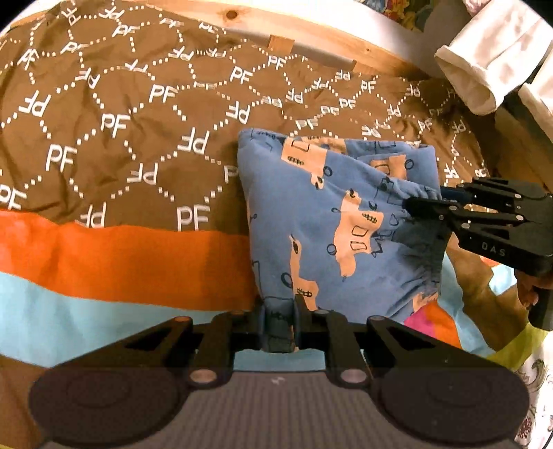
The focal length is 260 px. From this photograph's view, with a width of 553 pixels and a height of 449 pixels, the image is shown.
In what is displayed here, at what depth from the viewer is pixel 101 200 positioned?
8.01 inches

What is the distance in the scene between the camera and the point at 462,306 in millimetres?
267

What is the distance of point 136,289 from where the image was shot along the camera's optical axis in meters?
0.183

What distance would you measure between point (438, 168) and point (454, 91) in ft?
0.757

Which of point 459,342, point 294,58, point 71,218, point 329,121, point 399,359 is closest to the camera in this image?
point 399,359

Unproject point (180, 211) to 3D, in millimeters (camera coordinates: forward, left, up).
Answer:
(228, 93, 26)

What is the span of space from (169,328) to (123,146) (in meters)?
0.224

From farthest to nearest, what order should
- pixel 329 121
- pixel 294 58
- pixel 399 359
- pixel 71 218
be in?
pixel 294 58 → pixel 329 121 → pixel 71 218 → pixel 399 359

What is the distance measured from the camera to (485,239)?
143 millimetres

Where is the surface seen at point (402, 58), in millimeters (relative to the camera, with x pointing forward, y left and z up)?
(433, -285, 420)

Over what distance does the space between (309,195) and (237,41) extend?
0.361 m

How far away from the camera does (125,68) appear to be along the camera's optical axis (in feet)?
0.728

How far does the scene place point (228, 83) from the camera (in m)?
0.325

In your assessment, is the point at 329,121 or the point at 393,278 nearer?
the point at 393,278

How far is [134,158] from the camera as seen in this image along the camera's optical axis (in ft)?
0.764

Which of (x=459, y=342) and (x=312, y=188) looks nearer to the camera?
(x=312, y=188)

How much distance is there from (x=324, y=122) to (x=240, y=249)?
22.8cm

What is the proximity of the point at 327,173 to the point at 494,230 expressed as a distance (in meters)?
0.152

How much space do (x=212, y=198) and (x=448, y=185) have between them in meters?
0.362

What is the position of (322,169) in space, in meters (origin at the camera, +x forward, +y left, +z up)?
(0.222, -0.039, 0.063)

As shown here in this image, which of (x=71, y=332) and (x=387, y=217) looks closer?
(x=71, y=332)

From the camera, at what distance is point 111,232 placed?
19.6cm

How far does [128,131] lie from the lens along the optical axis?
0.725ft
